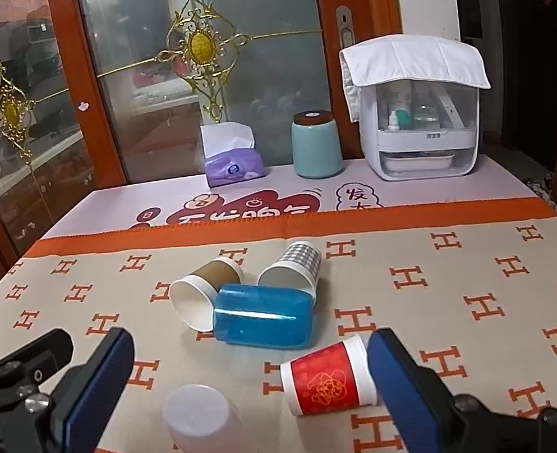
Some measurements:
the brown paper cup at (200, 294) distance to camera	0.39 meters
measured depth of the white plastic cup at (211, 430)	0.20 meters
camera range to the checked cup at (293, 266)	0.39 meters
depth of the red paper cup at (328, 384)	0.27 meters
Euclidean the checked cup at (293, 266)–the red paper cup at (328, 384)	0.15 meters
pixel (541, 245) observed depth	0.45 meters
